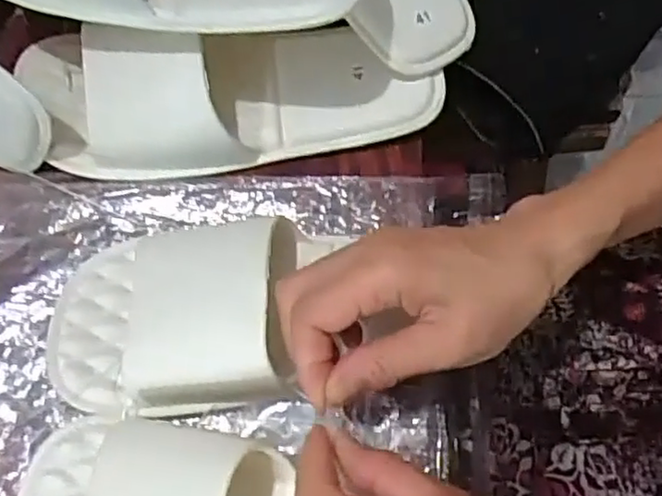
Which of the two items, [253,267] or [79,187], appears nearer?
[253,267]

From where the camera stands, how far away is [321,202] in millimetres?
396

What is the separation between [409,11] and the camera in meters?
0.402

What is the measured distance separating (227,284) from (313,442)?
0.088 metres

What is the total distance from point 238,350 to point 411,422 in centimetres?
10.3

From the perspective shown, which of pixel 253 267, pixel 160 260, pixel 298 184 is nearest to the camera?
pixel 253 267

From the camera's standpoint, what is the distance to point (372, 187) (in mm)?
398

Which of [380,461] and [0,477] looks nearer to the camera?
[380,461]

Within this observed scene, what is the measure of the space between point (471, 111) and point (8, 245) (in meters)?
0.299

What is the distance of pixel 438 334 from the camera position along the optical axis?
11.35 inches

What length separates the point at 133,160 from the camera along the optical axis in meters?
0.393

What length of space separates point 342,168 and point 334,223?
0.041m

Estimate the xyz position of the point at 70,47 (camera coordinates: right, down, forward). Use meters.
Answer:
(-0.161, -0.124, 0.426)

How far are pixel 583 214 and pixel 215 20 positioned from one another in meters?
0.203

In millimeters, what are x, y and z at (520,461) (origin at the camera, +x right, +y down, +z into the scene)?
(128, 144, 457)

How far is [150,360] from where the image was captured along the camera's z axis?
1.064 feet

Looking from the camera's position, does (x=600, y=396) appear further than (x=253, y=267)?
Yes

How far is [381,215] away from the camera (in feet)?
1.299

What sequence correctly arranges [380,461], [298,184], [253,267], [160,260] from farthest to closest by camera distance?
[298,184], [160,260], [253,267], [380,461]

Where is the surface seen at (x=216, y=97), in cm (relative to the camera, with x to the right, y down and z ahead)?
(-6.9, -9.1, 41.2)

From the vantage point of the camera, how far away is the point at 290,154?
1.333 ft

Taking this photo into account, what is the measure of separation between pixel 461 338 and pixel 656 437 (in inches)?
6.51

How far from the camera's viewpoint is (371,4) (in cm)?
39.0
